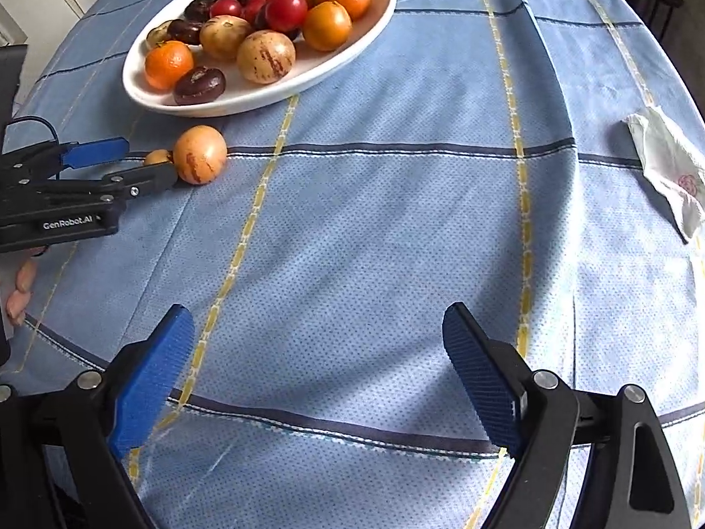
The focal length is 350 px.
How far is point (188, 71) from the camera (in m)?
0.251
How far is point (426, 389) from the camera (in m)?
0.142
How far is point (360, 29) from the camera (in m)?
0.251
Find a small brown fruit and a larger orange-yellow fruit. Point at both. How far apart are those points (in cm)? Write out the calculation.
Small brown fruit: pixel (158, 156), depth ≈ 22.7 cm
Larger orange-yellow fruit: pixel (199, 155), depth ≈ 21.6 cm
Gap in the image plane ≈ 3.6 cm
Depth gap = 22.7 - 21.6 = 1.1 cm
Straight-line distance = sqrt(gap in the image plane^2 + depth gap^2) = sqrt(3.6^2 + 1.1^2) = 3.8 cm
